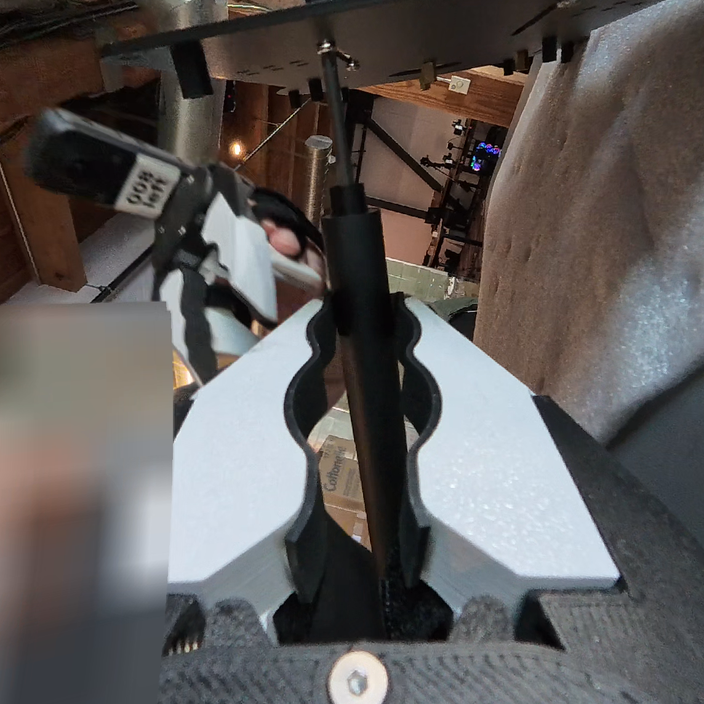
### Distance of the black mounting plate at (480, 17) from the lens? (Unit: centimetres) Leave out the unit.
10.4

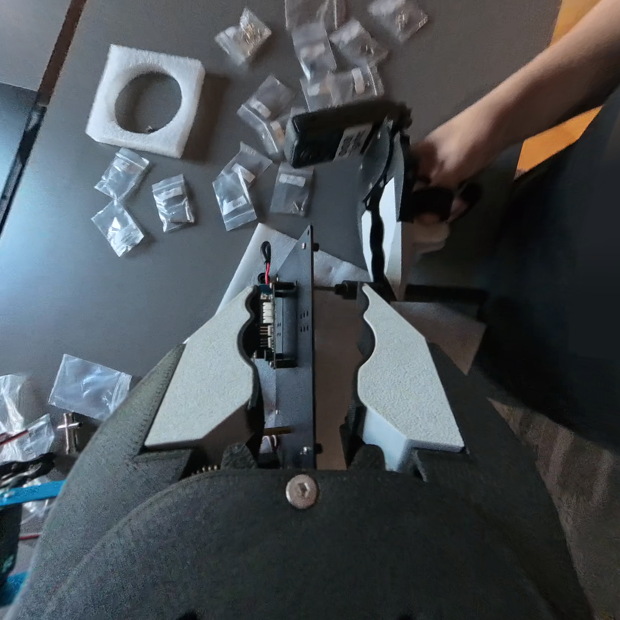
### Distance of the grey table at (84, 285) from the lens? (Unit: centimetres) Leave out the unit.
31.6

